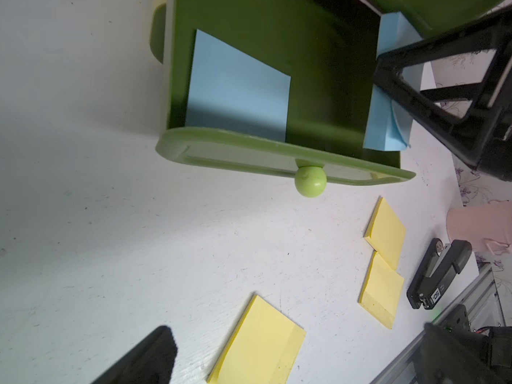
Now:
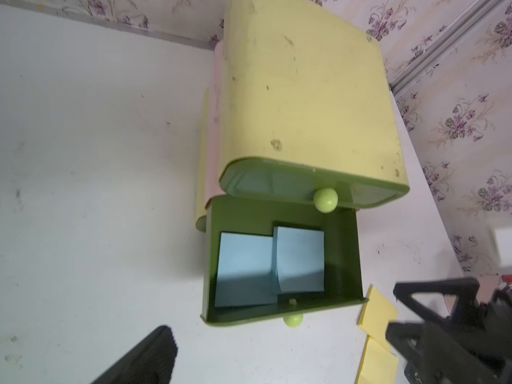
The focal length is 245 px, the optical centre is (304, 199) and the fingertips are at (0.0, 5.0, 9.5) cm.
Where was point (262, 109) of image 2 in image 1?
out of view
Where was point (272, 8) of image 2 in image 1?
out of view
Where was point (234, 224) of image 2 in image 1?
[213, 27]
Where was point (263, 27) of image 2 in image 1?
out of view
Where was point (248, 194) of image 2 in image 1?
out of view
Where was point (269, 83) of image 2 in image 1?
out of view
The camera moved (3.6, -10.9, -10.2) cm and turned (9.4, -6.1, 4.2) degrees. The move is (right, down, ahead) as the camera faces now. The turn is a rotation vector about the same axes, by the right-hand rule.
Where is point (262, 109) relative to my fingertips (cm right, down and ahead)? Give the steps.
Same point in image 1: out of view, so can't triangulate
Depth by eye ~ 19.2 cm
Right of the camera ~ -3.3 cm
Down from the camera ~ -6.6 cm
Offset = (right, down, depth) - fingertips = (-3.3, -6.6, 19.2) - (0.0, 5.0, 9.5) = (-3.3, -11.6, 9.7) cm
Would closing now pinch that exact spot? no
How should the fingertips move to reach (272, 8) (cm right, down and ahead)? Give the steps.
Same point in image 1: out of view, so can't triangulate
Depth by eye ~ 22.8 cm
Right of the camera ~ -2.9 cm
Down from the camera ~ -16.6 cm
Offset = (right, down, depth) - fingertips = (-2.9, -16.6, 22.8) - (0.0, 5.0, 9.5) = (-2.9, -21.6, 13.3) cm
Would closing now pinch that exact spot? no
